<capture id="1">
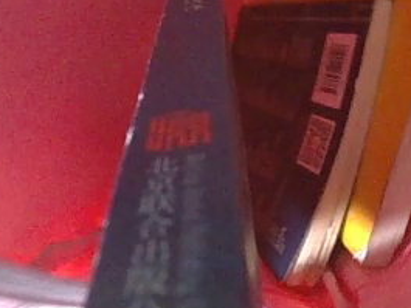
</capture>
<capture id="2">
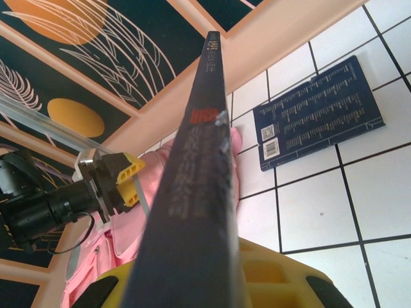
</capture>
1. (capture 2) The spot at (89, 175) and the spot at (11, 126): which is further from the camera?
The spot at (11, 126) is the farther one.
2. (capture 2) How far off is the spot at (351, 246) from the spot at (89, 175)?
Around 35.2 centimetres.
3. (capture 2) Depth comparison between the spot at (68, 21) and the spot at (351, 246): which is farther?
The spot at (68, 21) is further.
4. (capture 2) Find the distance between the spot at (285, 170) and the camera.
39.4 centimetres.
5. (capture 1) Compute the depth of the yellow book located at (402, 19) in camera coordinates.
Maybe 23.4 centimetres.
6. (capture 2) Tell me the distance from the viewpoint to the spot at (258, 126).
Roughly 46.5 centimetres from the viewpoint.
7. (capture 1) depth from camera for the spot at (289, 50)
It's 31.8 centimetres away.
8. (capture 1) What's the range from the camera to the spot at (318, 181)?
Roughly 26.9 centimetres.
